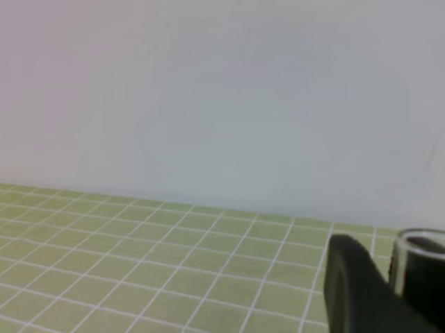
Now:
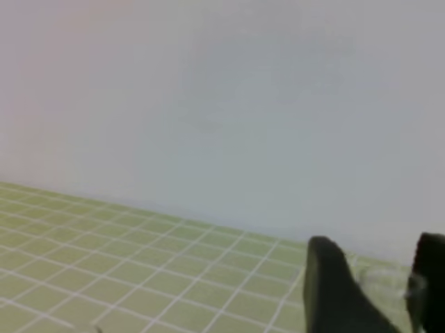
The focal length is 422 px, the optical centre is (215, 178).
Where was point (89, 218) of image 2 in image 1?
[66, 212]
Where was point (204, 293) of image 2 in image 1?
[186, 282]
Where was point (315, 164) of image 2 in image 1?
[286, 137]
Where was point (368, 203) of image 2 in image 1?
[342, 170]
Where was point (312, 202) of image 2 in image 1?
[287, 174]
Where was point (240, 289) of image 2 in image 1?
[221, 273]
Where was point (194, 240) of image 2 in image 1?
[174, 224]
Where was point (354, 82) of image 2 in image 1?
[317, 49]
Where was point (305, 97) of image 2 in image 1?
[269, 69]
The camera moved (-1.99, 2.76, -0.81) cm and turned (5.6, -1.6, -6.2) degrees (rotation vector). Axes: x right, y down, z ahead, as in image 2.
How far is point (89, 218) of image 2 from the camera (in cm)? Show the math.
Same point in image 1: (66, 212)
Lens distortion: small
With the camera's turn undone = (66, 212) rotated by (-5.6, 1.6, 6.2) degrees = (73, 238)
Parallax in y = 238 − 218 = 20 px
Pixels from centre = 238 − 178 = 60 px
Depth = (focal length × move down − pixels from centre × move ahead) / parallax = (422 × 2.76 − 60 × (-0.81)) / 20 = (1164.72 − (-48.6)) / 20 = 1213.32 / 20 = 60.7 cm
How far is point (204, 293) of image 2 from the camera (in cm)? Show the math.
Same point in image 1: (186, 282)
Lens distortion: small
With the camera's turn undone = (186, 282) rotated by (-5.6, 1.6, 6.2) degrees = (184, 323)
Parallax in y = 323 − 293 = 30 px
Pixels from centre = 323 − 178 = 145 px
Depth = (focal length × move down − pixels from centre × move ahead) / parallax = (422 × 2.76 − 145 × (-0.81)) / 30 = (1164.72 − (-117.45)) / 30 = 1282.17 / 30 = 42.7 cm
